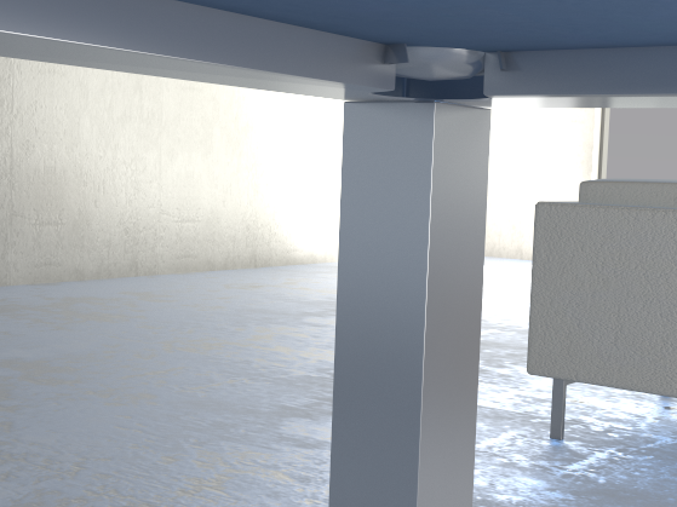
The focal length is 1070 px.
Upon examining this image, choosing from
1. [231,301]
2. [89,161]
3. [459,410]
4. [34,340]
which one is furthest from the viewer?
[89,161]

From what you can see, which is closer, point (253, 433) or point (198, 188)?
point (253, 433)

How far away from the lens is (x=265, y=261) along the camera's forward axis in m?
7.03

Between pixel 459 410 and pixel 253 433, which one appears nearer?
pixel 459 410

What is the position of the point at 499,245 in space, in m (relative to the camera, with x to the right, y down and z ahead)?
(1.30, -0.07, 8.61)

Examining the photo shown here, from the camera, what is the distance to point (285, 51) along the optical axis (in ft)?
2.50

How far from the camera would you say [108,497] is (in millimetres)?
2101

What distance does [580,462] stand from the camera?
8.07ft

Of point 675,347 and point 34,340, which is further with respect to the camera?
point 34,340

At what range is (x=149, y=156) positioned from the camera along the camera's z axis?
617 centimetres

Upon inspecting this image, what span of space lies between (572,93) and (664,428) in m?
2.19

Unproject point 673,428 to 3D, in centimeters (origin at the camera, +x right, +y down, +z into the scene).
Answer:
(89, 47, 283)

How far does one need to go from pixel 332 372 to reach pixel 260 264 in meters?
3.57

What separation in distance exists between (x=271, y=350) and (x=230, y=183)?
9.84 ft

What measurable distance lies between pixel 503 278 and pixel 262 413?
418cm

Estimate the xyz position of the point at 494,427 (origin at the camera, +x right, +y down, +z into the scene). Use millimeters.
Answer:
(406, 453, 2778)

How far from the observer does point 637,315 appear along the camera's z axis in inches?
98.8

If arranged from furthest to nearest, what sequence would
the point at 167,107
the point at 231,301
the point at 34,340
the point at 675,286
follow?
the point at 167,107 > the point at 231,301 > the point at 34,340 > the point at 675,286

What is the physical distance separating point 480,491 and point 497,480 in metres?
0.10

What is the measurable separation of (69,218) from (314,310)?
1.60m

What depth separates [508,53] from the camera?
0.87 metres

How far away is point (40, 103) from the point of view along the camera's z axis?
5.56 meters

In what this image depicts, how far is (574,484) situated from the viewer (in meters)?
2.28
